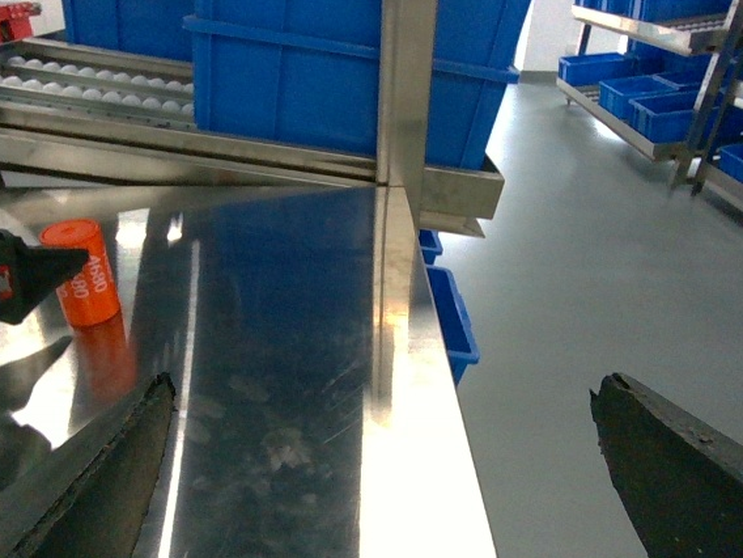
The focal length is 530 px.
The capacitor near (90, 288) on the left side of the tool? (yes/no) Yes.
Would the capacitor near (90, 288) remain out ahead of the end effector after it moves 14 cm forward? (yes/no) Yes.
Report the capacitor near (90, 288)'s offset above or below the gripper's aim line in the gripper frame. Down by 16.7 cm.
